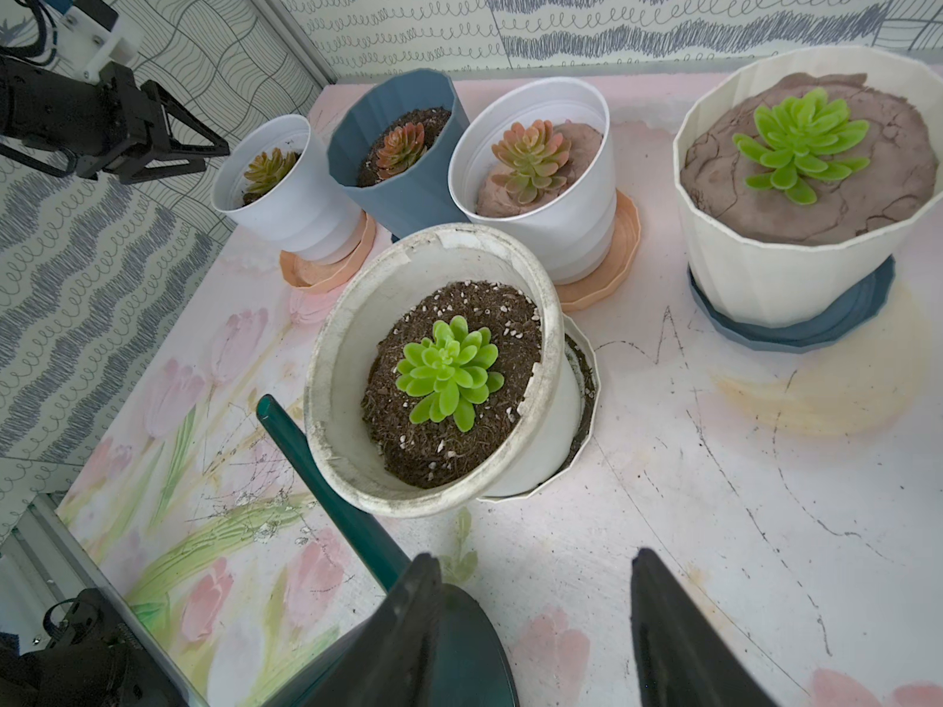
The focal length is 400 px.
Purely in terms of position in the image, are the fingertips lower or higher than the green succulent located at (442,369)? Lower
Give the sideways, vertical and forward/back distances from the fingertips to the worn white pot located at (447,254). Left 5.9 cm, up 2.0 cm and forward 20.4 cm
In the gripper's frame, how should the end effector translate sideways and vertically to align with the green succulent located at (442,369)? Left 5.3 cm and down 2.8 cm
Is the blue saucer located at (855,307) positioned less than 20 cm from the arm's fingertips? No
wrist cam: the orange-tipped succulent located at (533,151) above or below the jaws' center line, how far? Up 7.7 cm
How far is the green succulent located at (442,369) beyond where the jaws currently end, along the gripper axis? 14.0 cm
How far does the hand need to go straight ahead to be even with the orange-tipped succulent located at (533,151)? 25.8 cm
